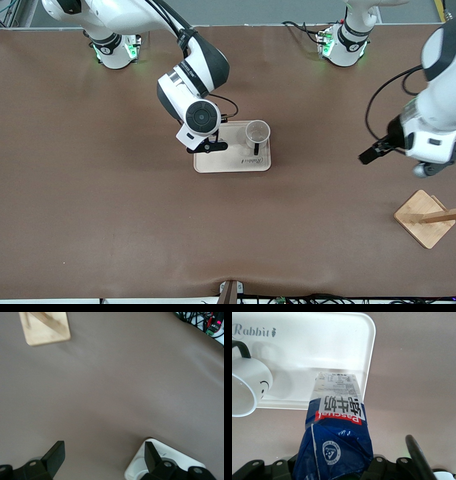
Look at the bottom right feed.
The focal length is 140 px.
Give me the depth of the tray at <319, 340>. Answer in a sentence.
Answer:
I'd say 26.6 centimeters.
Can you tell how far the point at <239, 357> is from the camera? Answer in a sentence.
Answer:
I'd estimate 25.8 centimeters.
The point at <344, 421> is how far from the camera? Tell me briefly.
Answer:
Around 12.5 centimeters.
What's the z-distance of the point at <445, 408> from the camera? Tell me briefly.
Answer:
Somewhere near 37.9 centimeters.
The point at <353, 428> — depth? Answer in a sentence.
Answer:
The camera is 12.0 centimeters from the point at <353, 428>.
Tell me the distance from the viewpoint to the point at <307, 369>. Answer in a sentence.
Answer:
The camera is 29.8 centimeters from the point at <307, 369>.
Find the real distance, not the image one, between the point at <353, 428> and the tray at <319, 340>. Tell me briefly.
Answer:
Somewhere around 21.0 centimeters.
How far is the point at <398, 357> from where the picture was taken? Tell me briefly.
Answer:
Somewhere near 29.5 centimeters.
